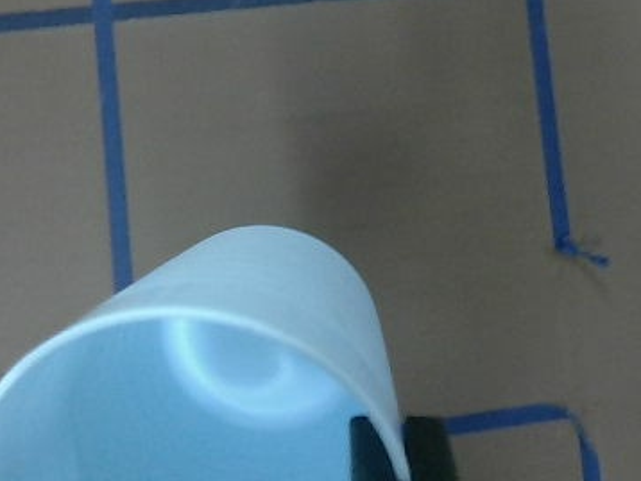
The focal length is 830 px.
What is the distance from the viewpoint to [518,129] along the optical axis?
0.457 m

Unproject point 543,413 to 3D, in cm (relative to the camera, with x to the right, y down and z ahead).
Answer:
(12.1, 9.4, 45.8)

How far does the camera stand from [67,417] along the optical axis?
0.169m

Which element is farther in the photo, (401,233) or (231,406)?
(401,233)

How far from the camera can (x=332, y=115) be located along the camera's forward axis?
0.453m

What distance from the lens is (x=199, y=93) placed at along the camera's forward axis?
1.475 ft

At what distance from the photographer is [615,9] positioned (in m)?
0.460

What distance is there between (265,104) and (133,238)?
10.1cm

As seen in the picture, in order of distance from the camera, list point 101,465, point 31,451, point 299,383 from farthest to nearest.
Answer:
point 299,383 → point 101,465 → point 31,451

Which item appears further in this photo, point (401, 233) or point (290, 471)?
point (401, 233)

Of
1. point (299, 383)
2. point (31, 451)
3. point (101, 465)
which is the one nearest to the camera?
point (31, 451)

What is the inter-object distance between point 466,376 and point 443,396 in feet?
0.054

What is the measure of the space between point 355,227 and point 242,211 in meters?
0.062

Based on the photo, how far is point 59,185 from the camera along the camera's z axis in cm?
44.6

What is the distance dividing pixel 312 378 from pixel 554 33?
31.9cm

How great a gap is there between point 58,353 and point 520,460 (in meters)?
0.353

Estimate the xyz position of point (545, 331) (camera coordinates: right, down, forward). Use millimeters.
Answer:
(123, 50, 458)

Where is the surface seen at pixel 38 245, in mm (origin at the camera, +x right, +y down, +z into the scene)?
(-149, 2, 446)

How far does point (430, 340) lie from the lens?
0.455 meters

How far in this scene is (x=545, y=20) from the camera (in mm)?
458

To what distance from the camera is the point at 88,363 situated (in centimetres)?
17.8

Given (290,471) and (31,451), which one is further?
(290,471)

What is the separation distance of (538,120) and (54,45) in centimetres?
26.8
